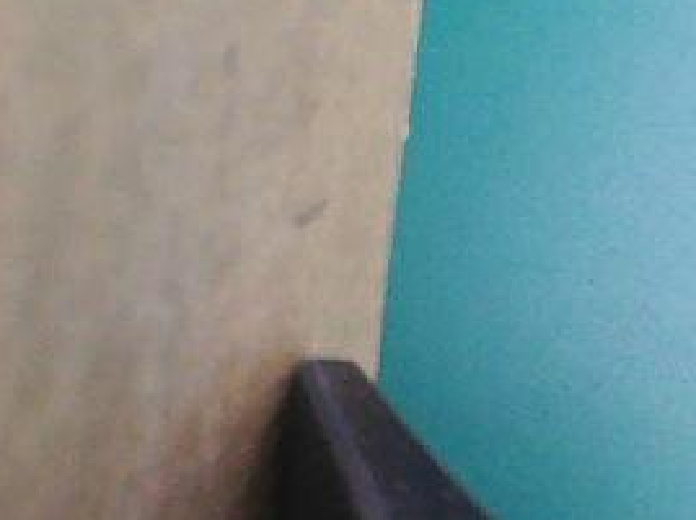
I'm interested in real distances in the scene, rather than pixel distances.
point [666, 161]–point [549, 221] distance: 37 mm
point [567, 223] camera distance: 396 mm
true distance point [477, 441] to point [648, 451]: 45 mm
point [459, 332] distance from viewpoint: 395 mm
